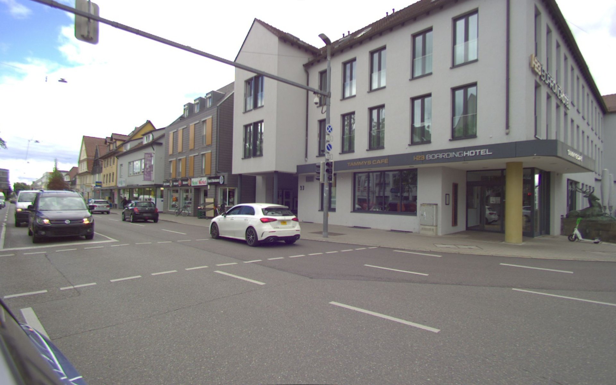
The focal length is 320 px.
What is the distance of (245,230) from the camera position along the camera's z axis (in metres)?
10.8

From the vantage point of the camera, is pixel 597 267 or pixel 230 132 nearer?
pixel 597 267

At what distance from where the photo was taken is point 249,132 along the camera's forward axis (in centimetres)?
2257

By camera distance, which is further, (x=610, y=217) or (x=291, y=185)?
(x=291, y=185)

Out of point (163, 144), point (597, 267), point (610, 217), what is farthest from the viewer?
point (163, 144)

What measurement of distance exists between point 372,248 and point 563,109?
47.6ft

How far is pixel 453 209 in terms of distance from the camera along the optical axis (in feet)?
50.8

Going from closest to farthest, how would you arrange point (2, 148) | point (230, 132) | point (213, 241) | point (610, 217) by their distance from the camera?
1. point (213, 241)
2. point (610, 217)
3. point (230, 132)
4. point (2, 148)

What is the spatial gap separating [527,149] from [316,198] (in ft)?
39.8

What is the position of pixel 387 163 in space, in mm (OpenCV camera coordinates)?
(4147, -1347, 15774)

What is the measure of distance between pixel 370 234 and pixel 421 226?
245 centimetres

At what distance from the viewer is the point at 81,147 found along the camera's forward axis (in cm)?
7346

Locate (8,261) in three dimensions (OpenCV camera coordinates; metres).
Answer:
(-7.39, 1.71, 8.03)

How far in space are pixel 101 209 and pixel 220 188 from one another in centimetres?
1653

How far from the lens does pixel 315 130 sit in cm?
2113

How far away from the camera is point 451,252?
419 inches

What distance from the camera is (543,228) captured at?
1523 centimetres

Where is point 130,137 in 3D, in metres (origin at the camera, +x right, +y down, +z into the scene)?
(-32.23, -9.70, 59.58)

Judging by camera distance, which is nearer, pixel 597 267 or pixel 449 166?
pixel 597 267

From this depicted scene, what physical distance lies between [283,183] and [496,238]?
55.1ft

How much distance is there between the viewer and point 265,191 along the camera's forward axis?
25.1 metres

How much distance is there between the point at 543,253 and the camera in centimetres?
1083

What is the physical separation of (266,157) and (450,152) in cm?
1128
